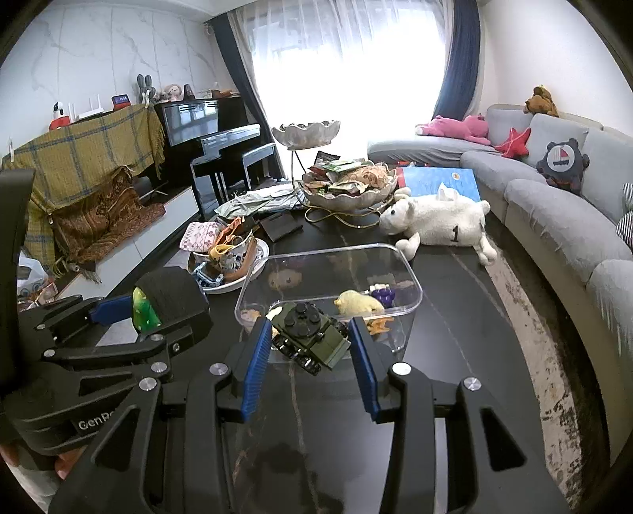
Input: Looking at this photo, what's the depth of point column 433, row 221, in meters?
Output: 0.484m
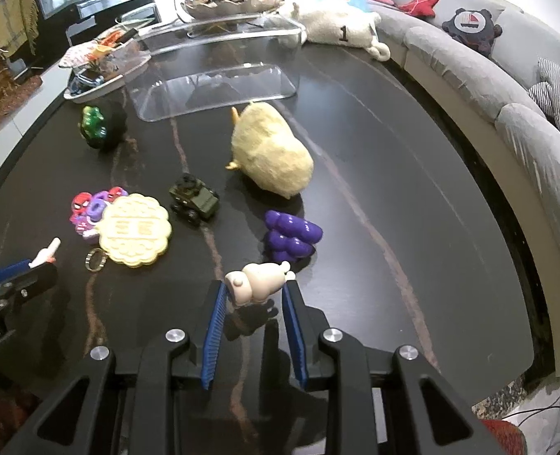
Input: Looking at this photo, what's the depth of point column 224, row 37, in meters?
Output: 0.208m
